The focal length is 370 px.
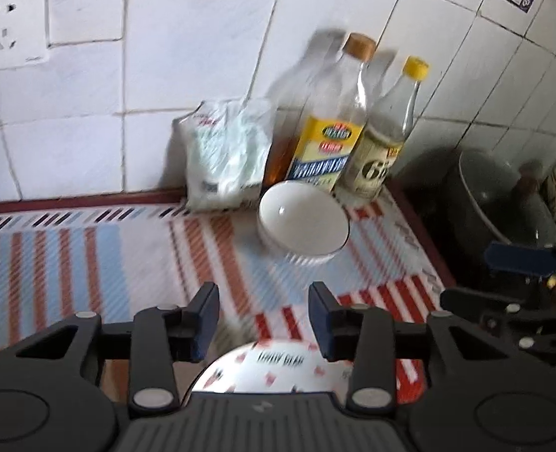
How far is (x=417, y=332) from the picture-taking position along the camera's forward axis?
3.79 inches

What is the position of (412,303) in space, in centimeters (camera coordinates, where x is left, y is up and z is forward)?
(-18.9, -11.0, 49.7)

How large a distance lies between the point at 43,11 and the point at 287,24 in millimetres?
251

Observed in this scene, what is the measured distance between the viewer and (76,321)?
8.6cm

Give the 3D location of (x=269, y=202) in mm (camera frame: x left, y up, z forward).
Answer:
(10, 29, 465)

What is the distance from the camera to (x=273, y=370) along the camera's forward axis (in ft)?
1.181

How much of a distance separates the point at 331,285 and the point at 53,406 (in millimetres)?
442

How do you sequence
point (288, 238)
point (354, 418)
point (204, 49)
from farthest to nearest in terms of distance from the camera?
point (288, 238), point (204, 49), point (354, 418)

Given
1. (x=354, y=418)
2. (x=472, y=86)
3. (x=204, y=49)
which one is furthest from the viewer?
(x=472, y=86)

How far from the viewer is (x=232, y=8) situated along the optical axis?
32.4 cm

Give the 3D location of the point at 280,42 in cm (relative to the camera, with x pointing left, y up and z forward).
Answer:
(-0.4, 20.1, 37.7)

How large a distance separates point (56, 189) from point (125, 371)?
0.840ft

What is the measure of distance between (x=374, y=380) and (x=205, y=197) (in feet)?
1.373

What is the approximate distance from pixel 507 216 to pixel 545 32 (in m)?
0.349

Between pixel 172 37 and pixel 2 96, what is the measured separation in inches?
7.70

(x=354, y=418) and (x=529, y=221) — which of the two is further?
(x=529, y=221)

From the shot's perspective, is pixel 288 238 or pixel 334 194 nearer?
pixel 288 238

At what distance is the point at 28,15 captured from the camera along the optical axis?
0.790ft

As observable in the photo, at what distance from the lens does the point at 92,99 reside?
350mm

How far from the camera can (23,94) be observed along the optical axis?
1.007ft

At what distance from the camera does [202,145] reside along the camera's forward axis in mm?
426

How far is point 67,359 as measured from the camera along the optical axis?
68mm
